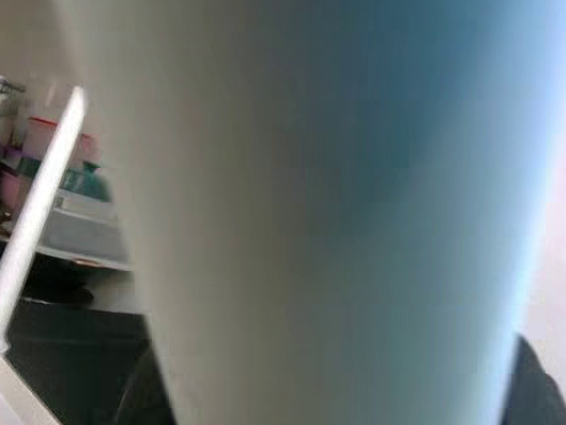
(1) Tell me whether the point at (540, 400) is closer to the camera than the point at (43, 419).
Solution: Yep
(2) I need to know if the point at (353, 202) is closer than 3 centimeters to the camera.
Solution: Nope
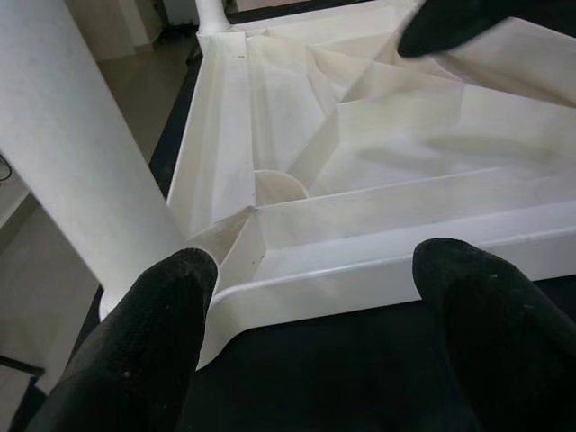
(3) Tell me whether the point at (77, 201) is closer to the camera than the point at (517, 144).
Solution: Yep
(4) I need to know if the point at (426, 269) is closer than 7.1 centimeters to the camera.
Solution: Nope
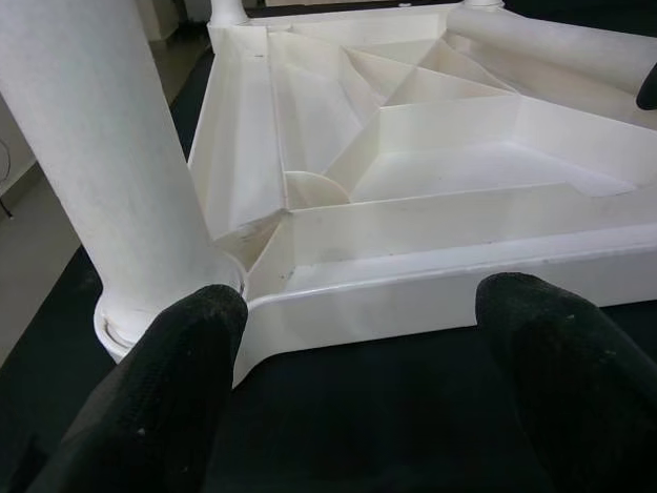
(5) Tell me whether the point at (74, 147) is closer to the camera than the point at (391, 211).
Solution: Yep
(6) I need to know if the point at (119, 108) is closer than 5.1 centimeters to the camera.
Solution: Nope
